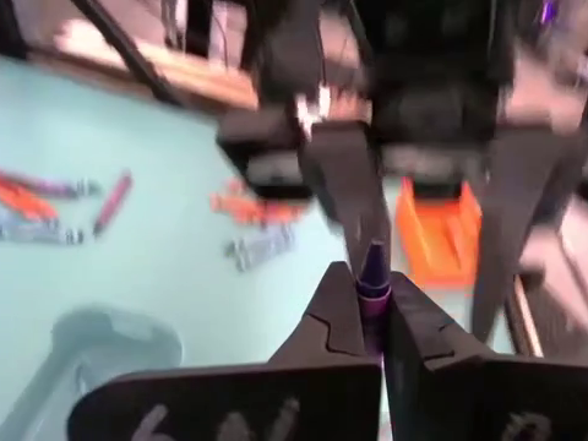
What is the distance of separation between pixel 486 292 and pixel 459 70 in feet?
0.299

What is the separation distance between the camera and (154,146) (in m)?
0.553

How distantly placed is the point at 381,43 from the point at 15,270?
15.92 inches

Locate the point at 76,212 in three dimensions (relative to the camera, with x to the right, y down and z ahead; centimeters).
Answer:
(-23.8, -0.9, 46.0)

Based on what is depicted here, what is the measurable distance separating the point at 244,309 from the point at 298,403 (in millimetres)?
405

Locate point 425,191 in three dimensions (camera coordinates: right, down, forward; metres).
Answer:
(0.066, -0.014, 0.193)

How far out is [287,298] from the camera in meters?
0.451

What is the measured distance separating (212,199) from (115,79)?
0.254 m

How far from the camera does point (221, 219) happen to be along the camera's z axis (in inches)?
19.74

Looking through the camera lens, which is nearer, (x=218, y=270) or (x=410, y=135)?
(x=410, y=135)

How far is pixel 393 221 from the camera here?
570 millimetres

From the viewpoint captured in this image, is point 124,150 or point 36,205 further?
point 124,150

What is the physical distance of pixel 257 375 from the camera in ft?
0.120

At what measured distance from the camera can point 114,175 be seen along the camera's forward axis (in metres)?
0.505

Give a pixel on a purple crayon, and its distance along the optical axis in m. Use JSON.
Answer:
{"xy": [371, 266], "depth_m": 0.095}

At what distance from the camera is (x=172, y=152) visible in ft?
1.820

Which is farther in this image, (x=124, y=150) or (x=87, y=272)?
(x=124, y=150)

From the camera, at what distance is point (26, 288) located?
39.3 cm
